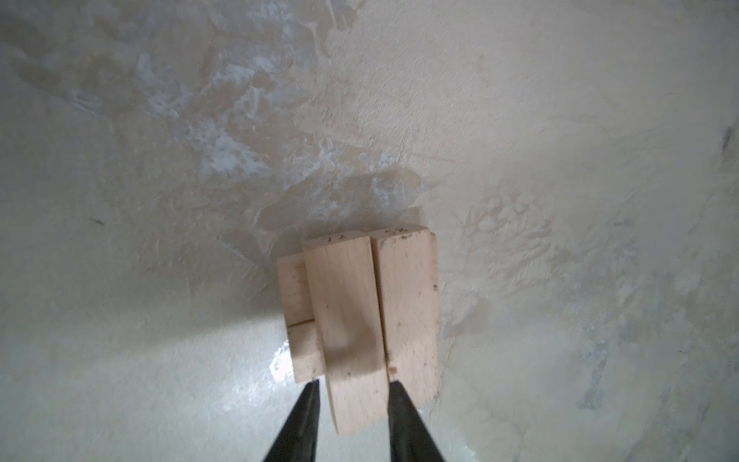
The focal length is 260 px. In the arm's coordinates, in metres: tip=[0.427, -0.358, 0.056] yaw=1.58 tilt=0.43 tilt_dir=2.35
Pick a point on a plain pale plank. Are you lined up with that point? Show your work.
Plain pale plank: pixel (340, 266)
Where the gripper would land: (345, 355)
Error right in the image ≈ -0.002 m
Error up in the image ≈ 0.034 m
Image right, in the arm's axes = (cos(yaw), sin(yaw)) = (cos(1.58), sin(1.58)) = (-0.009, 1.000)
Image up, in the arm's axes = (-sin(yaw), cos(yaw)) = (-1.000, -0.009)
Move = error right × image right + error up × image up = -0.002 × (-0.009, 1.000) + 0.034 × (-1.000, -0.009) = (-0.034, -0.002) m
New position = tip + move = (0.427, -0.358) + (-0.034, -0.002) = (0.393, -0.360) m
Length of the move = √((-0.034)² + (-0.002)²) = 0.034 m
Lined up (within 0.02 m)? 0.034 ≥ 0.02, so no
